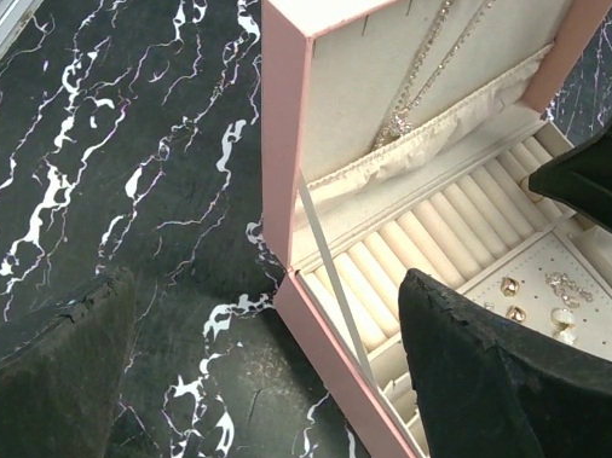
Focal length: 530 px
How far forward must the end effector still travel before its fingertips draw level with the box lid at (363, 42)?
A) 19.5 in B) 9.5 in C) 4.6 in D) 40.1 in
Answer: C
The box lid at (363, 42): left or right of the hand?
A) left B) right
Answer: B
